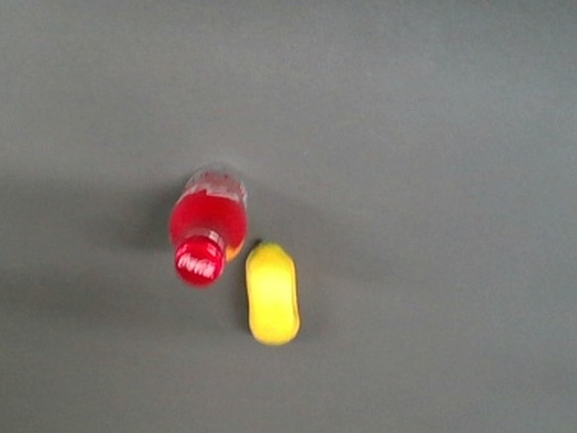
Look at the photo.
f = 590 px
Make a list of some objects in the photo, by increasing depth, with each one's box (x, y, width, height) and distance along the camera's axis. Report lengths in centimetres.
red bottle: [169, 166, 79, 121], 35.4 cm
yellow object: [246, 242, 55, 103], 45.8 cm

